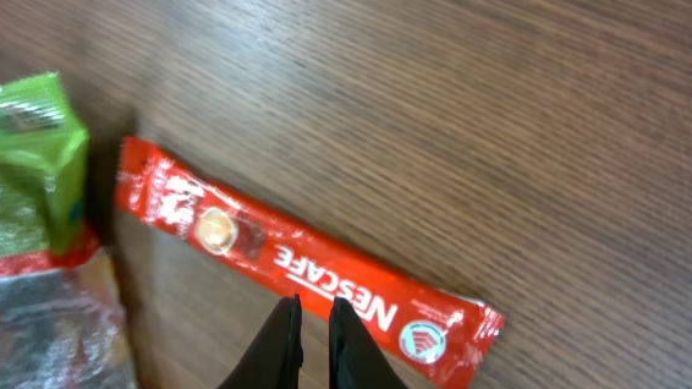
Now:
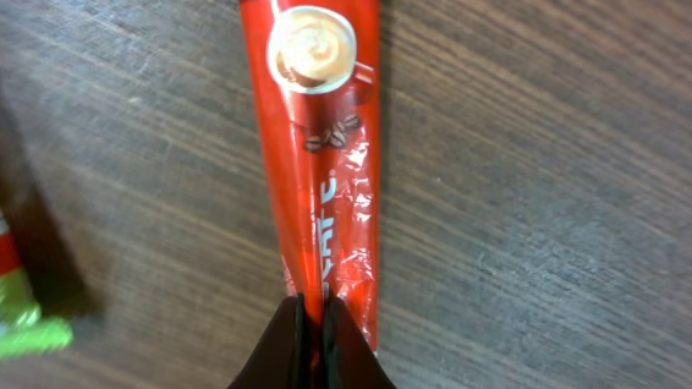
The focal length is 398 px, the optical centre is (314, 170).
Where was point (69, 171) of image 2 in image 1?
[169, 363]
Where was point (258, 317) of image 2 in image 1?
out of view
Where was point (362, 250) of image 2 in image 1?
out of view
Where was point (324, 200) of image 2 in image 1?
out of view
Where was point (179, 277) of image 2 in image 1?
out of view
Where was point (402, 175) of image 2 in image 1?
out of view
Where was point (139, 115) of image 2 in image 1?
[205, 343]
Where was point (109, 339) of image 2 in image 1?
out of view
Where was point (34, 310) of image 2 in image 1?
out of view
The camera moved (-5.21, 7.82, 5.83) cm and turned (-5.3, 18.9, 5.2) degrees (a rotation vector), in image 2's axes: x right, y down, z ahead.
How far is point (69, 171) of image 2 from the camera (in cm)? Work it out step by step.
In image 1: (169, 363)
Lens distortion: small
With the camera's turn undone = (169, 363) rotated by (5.3, -18.9, -5.2) degrees = (26, 371)
Shift in y = 371 − 171 = 200 px
Pixels from centre = 371 − 170 = 201 px
Depth = (focal length × move down − pixels from centre × move ahead) / shift = (398 × 7.82 − 201 × 5.83) / 200 = (3112.36 − 1171.83) / 200 = 1940.53 / 200 = 9.7 cm
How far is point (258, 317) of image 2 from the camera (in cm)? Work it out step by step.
In image 1: out of view, so can't triangulate
Depth by eye ≈ 10.2 cm
